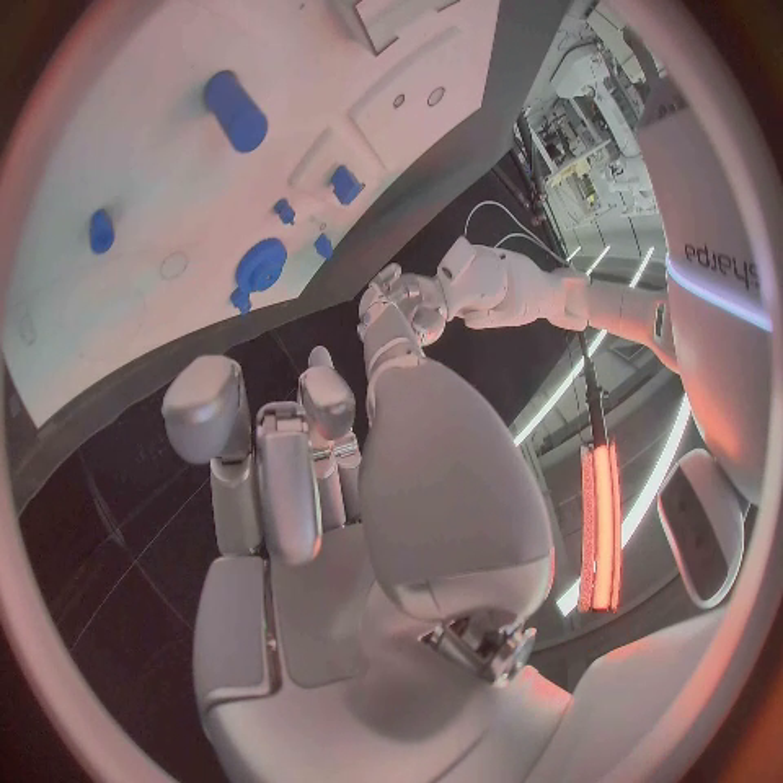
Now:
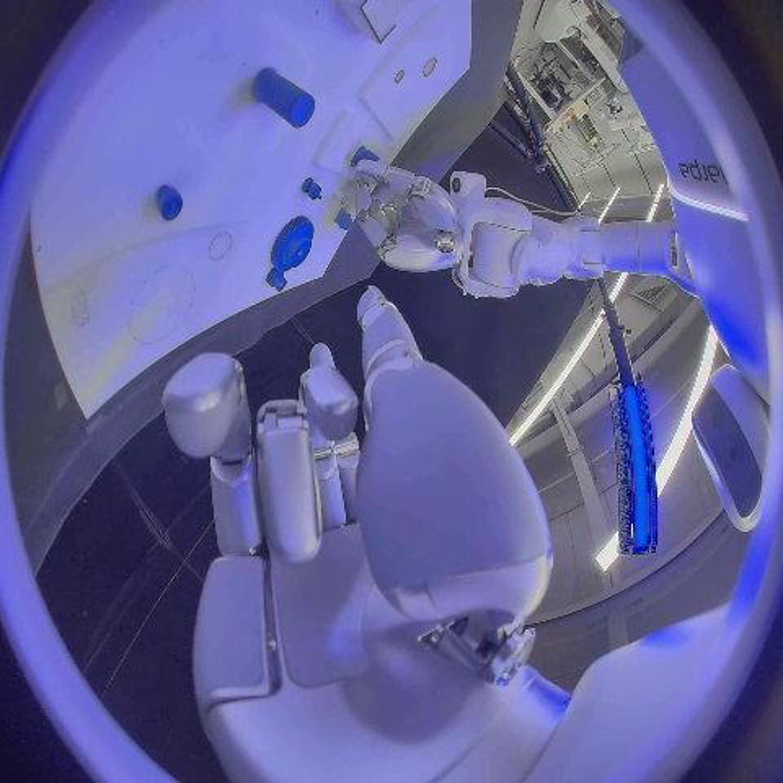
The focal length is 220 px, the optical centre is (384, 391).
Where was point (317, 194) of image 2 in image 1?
[290, 219]
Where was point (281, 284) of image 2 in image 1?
[246, 305]
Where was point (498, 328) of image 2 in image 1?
[475, 369]
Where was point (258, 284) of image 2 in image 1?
[220, 304]
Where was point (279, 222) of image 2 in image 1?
[245, 243]
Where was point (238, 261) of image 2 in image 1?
[197, 281]
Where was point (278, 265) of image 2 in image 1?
[243, 285]
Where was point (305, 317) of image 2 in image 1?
[282, 329]
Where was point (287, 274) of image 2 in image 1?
[254, 296]
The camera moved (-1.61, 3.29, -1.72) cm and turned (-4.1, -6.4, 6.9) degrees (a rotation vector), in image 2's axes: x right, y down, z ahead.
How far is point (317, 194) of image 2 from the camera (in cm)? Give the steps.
In image 1: (290, 219)
Lens distortion: too large to triangulate
Depth by eye ≈ 18.1 cm
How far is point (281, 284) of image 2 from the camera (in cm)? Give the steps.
In image 1: (246, 305)
Lens distortion: too large to triangulate
Depth by eye ≈ 24.4 cm
